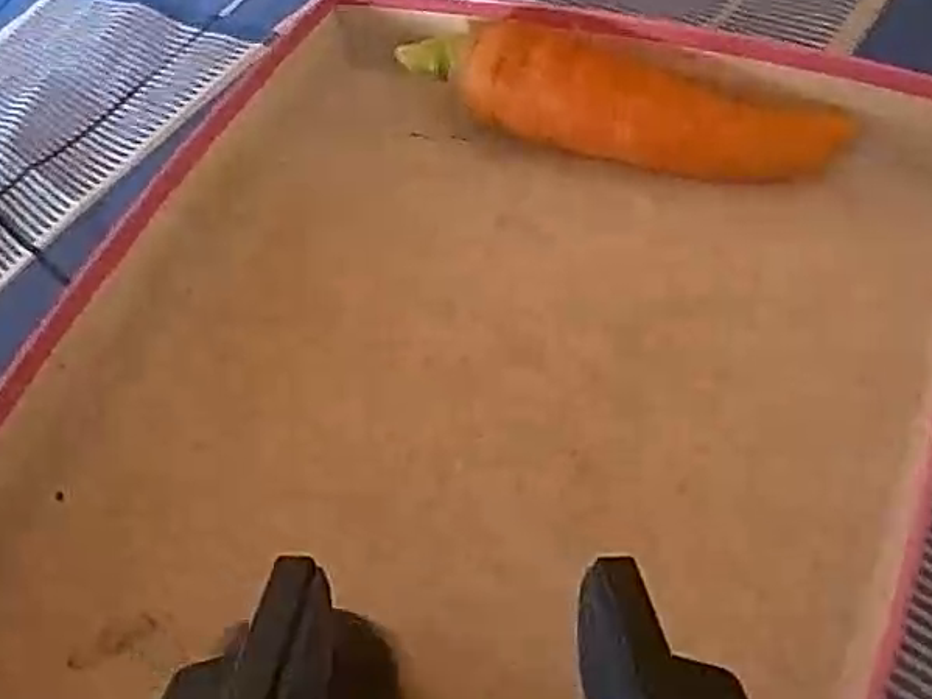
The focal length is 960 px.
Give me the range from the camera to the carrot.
about 0.234 m
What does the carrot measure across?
about 0.027 m
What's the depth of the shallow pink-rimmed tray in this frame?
about 0.222 m
